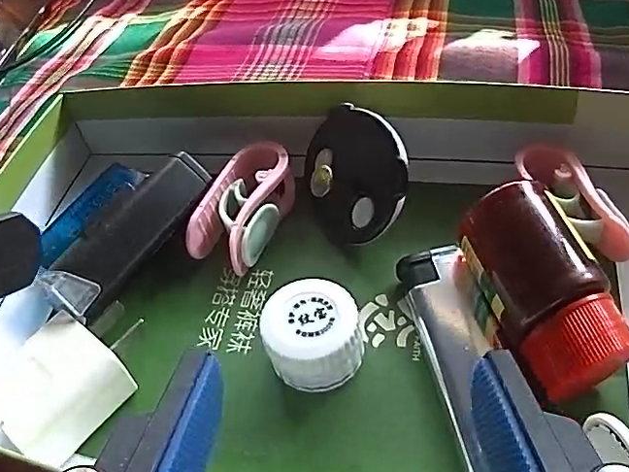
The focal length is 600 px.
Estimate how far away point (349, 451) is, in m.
0.148
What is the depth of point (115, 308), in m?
0.187
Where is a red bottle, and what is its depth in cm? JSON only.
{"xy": [541, 283], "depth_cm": 14.3}
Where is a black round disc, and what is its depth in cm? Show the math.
Location: (356, 176)
Endpoints: (307, 192), (405, 154)
Span in the image = √((405 − 307)² + (192 − 154)²) = 105 px
Real span ≈ 3.4 cm
Distance from the camera = focal length × real span / span in the image = 600 × 3.4 / 105 = 19.4 cm
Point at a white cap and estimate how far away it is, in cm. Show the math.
Location: (313, 331)
Endpoints: (301, 280), (321, 393)
Span in the image = √((321 − 301)² + (393 − 280)²) = 115 px
Real span ≈ 3.2 cm
Distance from the camera = focal length × real span / span in the image = 600 × 3.2 / 115 = 16.7 cm
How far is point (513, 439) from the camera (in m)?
0.088
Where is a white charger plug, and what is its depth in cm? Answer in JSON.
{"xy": [55, 389], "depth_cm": 14.5}
